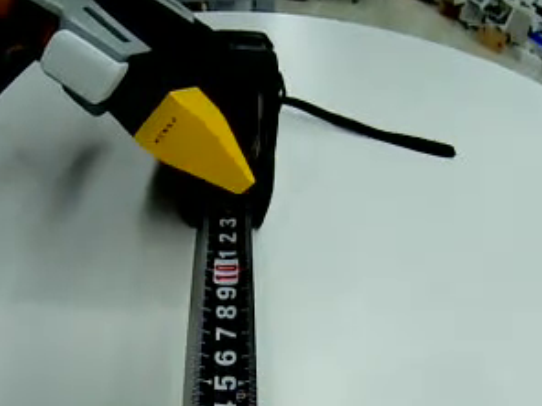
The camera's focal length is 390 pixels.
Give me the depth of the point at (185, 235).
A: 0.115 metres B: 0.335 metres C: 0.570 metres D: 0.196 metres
D
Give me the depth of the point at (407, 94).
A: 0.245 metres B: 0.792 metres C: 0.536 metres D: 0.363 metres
D
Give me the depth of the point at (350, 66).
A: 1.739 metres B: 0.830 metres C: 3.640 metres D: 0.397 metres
D
